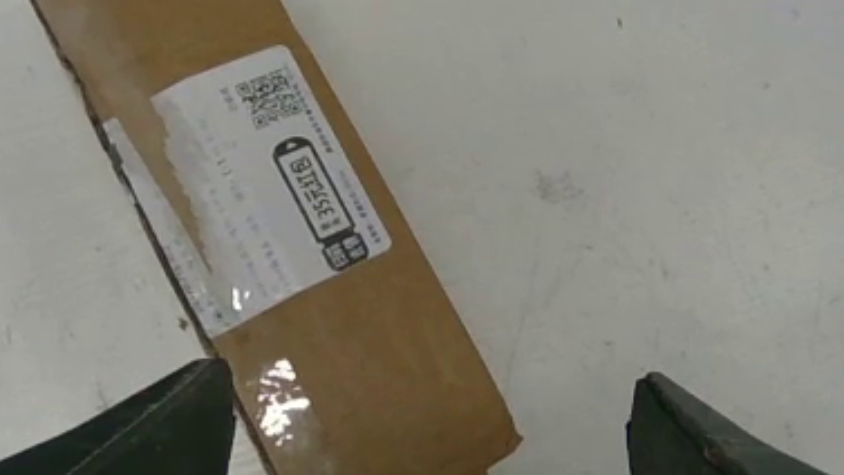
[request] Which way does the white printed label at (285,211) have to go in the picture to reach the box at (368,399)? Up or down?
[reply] down
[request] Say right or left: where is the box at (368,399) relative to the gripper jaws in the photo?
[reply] left
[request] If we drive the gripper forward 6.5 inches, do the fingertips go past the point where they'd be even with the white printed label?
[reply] yep
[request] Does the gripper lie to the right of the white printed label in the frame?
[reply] yep
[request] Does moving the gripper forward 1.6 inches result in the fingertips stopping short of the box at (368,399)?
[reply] yep
